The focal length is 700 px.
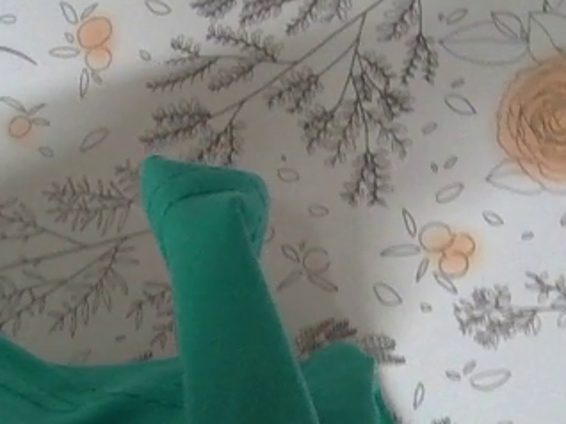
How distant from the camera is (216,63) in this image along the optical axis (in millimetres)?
239

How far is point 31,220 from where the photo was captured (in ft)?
0.78

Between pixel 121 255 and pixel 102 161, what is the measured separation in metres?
0.03

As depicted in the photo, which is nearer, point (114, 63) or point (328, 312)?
point (328, 312)

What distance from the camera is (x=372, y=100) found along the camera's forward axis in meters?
0.23

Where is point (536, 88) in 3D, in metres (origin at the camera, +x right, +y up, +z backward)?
(0.076, 0.037, -0.227)

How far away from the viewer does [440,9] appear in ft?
0.77

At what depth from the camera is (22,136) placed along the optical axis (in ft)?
0.80

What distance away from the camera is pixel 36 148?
241mm

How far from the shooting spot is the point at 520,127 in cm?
22.5

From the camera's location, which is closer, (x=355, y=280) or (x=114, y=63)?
(x=355, y=280)

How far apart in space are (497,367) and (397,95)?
89mm

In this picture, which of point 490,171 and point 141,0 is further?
point 141,0

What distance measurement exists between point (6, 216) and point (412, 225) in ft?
0.45

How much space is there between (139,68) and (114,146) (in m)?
0.03

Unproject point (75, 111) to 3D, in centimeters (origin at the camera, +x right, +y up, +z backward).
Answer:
(-7.3, 3.6, -24.2)

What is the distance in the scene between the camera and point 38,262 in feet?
0.77

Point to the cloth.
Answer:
(235, 348)
